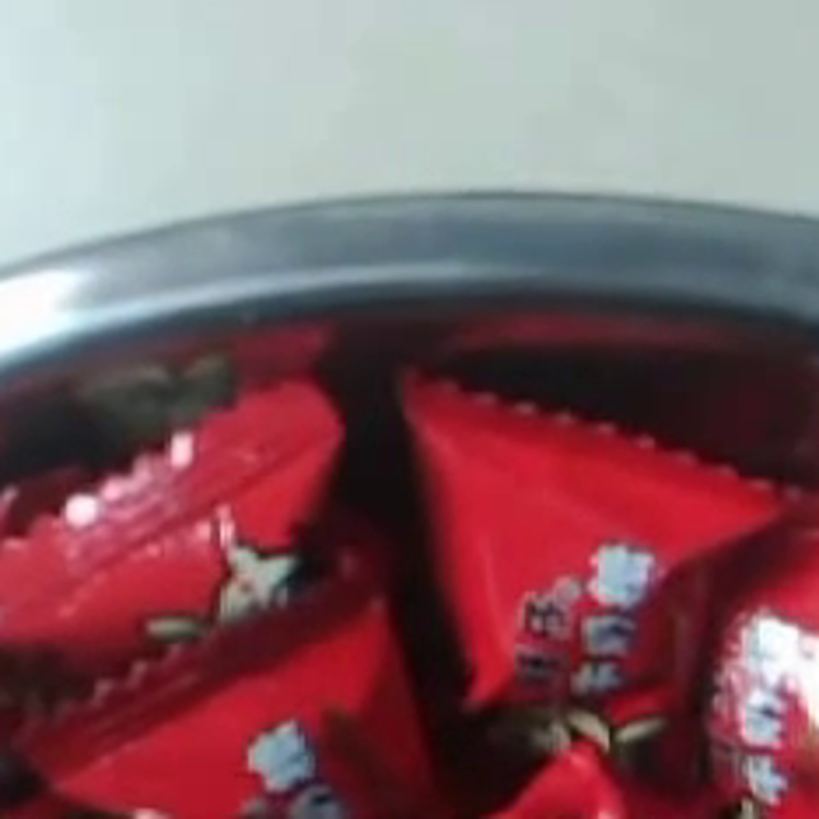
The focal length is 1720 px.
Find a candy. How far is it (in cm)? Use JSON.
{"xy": [579, 533], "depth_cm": 12.6}
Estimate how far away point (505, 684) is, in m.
0.132
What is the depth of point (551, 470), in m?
0.126
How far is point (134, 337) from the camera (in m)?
0.120
